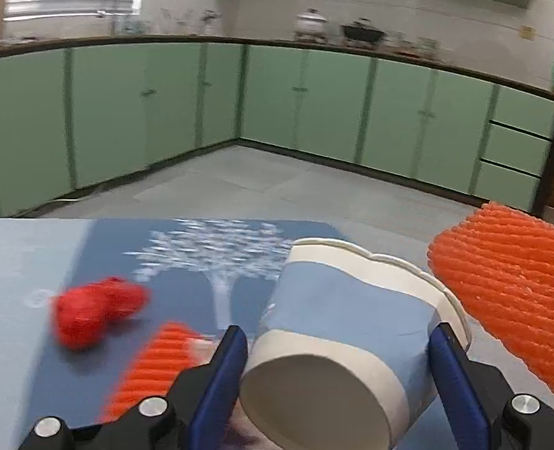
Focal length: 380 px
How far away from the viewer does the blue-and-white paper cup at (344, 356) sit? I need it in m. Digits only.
0.1
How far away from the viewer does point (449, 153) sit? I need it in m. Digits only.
2.0
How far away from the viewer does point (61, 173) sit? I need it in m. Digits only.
1.6
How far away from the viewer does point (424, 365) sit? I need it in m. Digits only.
0.1
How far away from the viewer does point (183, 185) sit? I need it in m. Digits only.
2.0
